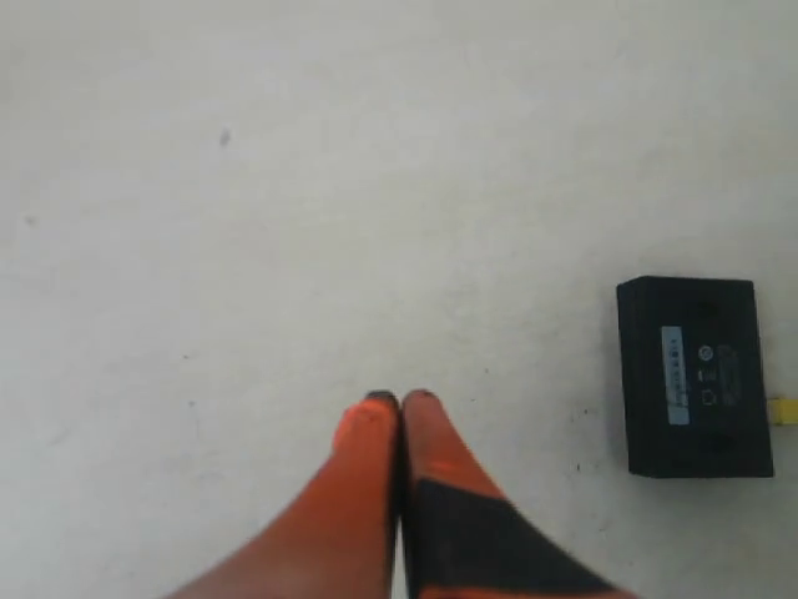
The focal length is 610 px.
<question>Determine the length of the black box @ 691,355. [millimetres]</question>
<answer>Approximately 83 mm.</answer>
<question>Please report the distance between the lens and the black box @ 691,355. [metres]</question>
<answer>Approximately 0.265 m.</answer>
